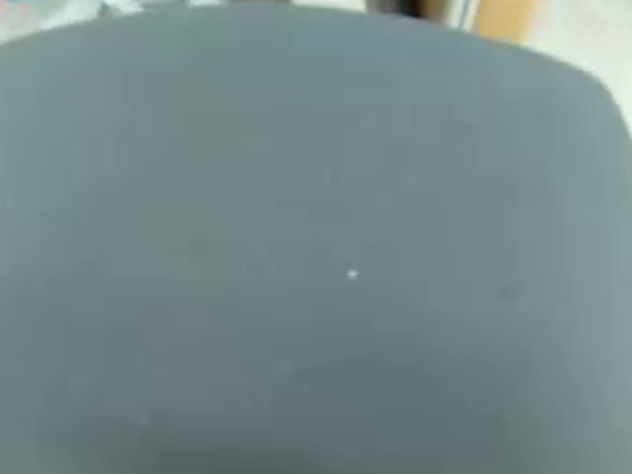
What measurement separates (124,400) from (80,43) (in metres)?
0.312

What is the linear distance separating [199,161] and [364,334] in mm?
146

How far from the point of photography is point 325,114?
297 mm

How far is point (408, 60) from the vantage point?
0.323 meters

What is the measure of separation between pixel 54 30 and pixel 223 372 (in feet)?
1.187

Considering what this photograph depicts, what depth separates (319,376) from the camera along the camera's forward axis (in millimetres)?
224

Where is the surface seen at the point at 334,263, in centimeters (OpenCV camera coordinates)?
(1.0, 1.4, 25.1)

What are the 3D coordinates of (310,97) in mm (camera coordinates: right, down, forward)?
(1, -96, 303)

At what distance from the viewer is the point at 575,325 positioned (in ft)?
0.797

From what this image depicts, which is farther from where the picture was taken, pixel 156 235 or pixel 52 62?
pixel 52 62

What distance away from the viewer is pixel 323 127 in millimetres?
292

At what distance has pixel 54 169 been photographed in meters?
0.280

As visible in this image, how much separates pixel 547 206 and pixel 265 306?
19.7 cm

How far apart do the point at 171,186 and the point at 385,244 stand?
13.2 cm

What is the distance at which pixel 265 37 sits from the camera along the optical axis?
33.1 centimetres

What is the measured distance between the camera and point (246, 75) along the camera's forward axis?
1.024 ft

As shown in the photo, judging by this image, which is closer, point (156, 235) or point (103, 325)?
point (103, 325)

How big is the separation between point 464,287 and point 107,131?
0.827 ft

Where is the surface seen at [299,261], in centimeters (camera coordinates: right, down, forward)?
(-0.9, 1.4, 25.1)

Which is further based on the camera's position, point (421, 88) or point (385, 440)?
point (421, 88)

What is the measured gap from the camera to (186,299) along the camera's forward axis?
0.240 metres
